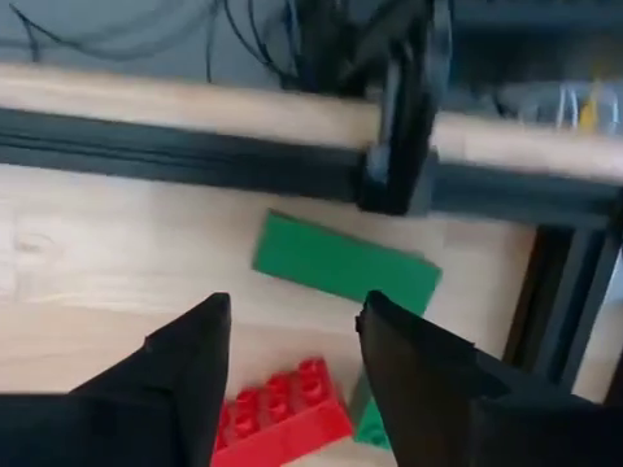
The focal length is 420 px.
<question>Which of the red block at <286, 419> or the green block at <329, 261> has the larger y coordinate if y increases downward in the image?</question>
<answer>the red block</answer>
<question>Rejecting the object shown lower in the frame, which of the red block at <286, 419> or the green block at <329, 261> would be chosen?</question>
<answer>the green block</answer>
